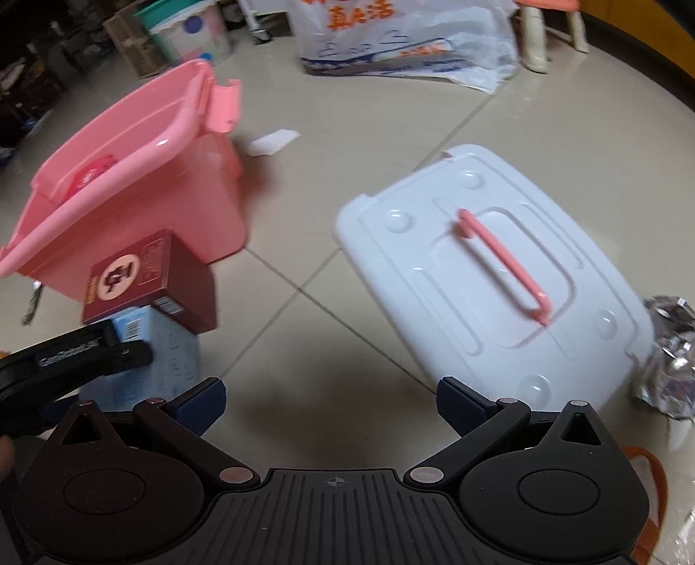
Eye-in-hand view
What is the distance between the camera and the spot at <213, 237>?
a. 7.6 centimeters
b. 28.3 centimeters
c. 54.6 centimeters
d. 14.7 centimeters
b. 28.3 centimeters
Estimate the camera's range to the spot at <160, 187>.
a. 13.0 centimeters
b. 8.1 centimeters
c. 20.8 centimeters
c. 20.8 centimeters
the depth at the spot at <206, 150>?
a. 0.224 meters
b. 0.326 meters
a. 0.224 meters
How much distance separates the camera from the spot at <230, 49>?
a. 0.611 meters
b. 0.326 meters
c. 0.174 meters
a. 0.611 meters
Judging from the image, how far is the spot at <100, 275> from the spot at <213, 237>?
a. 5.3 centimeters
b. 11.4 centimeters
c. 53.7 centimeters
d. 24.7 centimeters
b. 11.4 centimeters
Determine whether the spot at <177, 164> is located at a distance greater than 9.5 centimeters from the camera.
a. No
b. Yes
b. Yes
